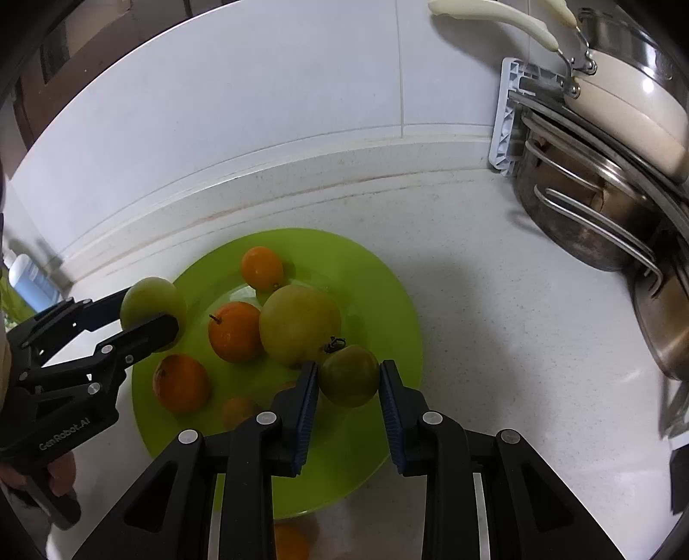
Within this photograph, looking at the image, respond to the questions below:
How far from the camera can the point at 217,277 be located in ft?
0.69

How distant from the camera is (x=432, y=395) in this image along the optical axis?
152 millimetres

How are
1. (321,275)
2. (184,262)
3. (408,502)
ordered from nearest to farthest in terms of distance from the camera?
(408,502)
(321,275)
(184,262)

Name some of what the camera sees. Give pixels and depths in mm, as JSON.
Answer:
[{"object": "small green tomato", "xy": [349, 375], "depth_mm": 107}]

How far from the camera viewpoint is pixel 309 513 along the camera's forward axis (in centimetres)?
11.5

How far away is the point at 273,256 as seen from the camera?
19.3 cm

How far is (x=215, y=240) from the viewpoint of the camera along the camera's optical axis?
266mm

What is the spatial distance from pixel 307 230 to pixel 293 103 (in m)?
0.15

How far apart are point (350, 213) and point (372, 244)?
2.07 inches

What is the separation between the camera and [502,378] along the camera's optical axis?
0.495 feet

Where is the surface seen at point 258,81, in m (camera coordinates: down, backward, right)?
(-0.216, -0.190, -0.090)

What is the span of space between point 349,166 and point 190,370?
261 mm

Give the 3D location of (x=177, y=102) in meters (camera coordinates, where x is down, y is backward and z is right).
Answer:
(-0.203, -0.178, -0.180)

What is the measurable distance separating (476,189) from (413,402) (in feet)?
0.93

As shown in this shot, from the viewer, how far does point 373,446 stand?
4.81 inches

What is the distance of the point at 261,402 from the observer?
15.3 centimetres

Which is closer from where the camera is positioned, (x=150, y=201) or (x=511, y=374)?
(x=511, y=374)

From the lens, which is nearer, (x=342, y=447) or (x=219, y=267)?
(x=342, y=447)
